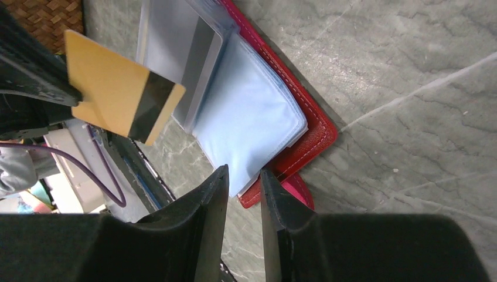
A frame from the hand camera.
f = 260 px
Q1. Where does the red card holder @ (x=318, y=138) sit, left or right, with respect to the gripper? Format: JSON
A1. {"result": "right"}

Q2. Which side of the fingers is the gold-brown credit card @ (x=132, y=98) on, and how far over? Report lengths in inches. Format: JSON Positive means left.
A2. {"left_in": 2.5}

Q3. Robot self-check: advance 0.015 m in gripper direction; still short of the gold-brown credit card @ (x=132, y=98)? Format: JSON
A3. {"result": true}

